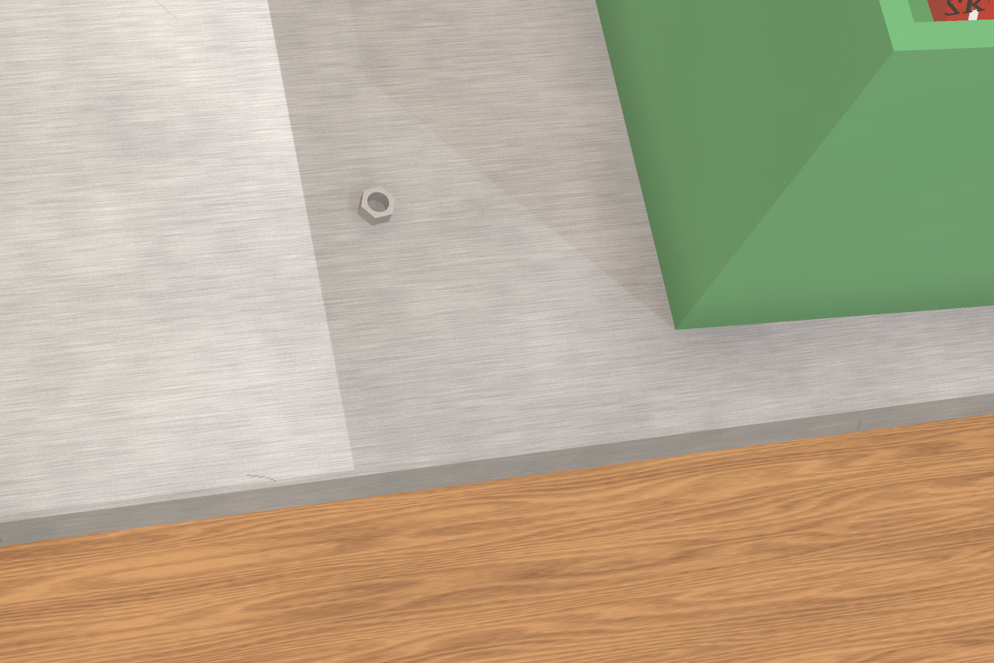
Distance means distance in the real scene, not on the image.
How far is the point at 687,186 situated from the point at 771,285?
0.05 meters

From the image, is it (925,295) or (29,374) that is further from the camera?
(925,295)

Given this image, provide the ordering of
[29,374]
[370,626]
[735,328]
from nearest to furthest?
[29,374]
[735,328]
[370,626]

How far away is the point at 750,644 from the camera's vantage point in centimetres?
167.0

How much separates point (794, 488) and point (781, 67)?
865 millimetres

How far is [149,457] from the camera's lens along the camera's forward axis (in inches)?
36.35

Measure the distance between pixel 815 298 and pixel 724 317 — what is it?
0.04 meters

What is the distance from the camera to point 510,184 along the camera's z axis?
1014mm

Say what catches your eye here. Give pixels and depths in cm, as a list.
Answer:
- nut (378, 196): 99.2 cm

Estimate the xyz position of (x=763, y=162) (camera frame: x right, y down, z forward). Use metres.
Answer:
(0.098, -0.062, 0.915)

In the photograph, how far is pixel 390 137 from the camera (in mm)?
1009

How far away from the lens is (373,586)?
1617 millimetres

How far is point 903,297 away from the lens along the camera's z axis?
1.02 m

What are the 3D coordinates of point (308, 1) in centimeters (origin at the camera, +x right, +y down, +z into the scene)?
(-7.7, -13.6, 102.5)

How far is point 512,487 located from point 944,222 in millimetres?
748

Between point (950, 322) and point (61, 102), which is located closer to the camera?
point (61, 102)

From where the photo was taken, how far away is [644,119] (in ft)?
3.35

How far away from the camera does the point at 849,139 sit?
34.28 inches
